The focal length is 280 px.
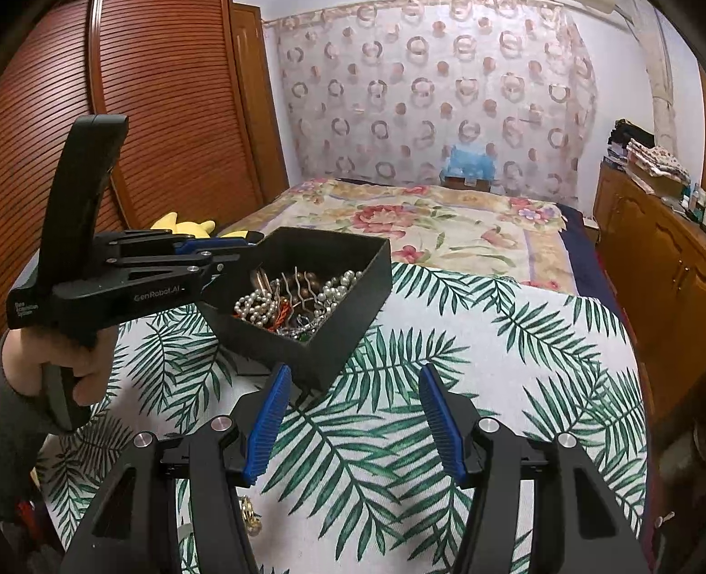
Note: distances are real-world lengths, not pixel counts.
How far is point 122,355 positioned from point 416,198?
1.223 meters

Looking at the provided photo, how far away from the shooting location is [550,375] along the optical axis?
0.548 feet

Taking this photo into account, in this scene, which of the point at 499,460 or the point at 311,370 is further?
the point at 311,370

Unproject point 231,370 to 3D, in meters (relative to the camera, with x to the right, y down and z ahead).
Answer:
(-0.105, 0.071, 0.217)

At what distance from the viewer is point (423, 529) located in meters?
0.107

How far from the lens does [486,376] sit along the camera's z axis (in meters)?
0.181

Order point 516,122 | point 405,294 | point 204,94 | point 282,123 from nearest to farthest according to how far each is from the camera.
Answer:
point 405,294, point 204,94, point 516,122, point 282,123

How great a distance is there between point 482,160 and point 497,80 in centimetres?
60.0

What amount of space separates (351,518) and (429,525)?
4.5cm

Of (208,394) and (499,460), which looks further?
(208,394)

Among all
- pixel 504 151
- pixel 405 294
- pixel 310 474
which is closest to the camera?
pixel 310 474

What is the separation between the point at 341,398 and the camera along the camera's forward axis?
187mm

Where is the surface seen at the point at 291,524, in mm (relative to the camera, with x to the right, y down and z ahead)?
(-37, 138, 117)

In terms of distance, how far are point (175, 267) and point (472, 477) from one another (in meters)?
0.159

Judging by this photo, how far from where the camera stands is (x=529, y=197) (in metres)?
1.594

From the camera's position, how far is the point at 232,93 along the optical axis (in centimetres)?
101.0

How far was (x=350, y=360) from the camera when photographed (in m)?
0.213

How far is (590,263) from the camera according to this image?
28.21 inches

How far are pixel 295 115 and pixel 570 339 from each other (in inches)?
93.26

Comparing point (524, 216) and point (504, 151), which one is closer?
point (524, 216)

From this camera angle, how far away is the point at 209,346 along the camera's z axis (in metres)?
0.242

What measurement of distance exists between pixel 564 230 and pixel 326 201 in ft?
3.553

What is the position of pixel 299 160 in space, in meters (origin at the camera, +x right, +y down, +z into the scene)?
(-0.455, -1.091, 2.209)
